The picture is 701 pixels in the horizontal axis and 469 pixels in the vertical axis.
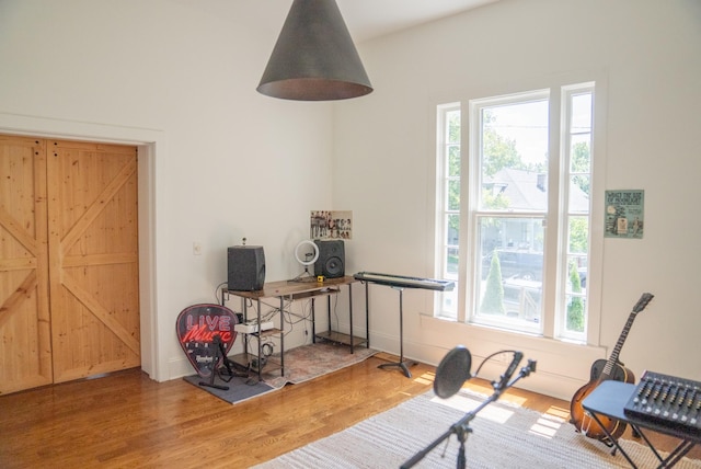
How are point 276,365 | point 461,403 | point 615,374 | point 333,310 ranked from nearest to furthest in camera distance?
point 615,374, point 461,403, point 276,365, point 333,310

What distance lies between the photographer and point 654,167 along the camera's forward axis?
3.24m

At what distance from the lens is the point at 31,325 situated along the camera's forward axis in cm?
369

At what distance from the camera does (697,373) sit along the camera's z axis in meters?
3.12

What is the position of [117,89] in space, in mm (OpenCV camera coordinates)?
(-1766, -1101, 3691)

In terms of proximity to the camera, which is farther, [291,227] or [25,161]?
[291,227]

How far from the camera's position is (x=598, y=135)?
3.45 metres

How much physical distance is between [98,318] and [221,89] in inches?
87.1

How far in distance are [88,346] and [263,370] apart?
1.43 m

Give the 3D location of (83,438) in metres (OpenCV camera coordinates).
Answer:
(-1.65, 1.26, 3.01)

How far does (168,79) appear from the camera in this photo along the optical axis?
13.0ft

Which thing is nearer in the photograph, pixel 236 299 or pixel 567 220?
pixel 567 220

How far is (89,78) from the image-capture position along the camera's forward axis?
11.7ft

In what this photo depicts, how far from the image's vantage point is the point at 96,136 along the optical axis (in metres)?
3.62

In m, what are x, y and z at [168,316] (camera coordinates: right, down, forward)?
(-1.52, 0.68, 4.06)

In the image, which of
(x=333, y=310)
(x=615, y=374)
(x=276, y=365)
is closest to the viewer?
(x=615, y=374)

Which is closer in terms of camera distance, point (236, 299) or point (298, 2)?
point (298, 2)

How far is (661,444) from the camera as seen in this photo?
2.96 m

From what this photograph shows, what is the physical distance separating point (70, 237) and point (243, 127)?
1.72m

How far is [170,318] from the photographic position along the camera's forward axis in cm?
408

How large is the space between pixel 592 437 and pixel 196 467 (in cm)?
237

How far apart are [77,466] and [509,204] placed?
3.48 m

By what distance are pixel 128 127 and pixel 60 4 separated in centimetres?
91
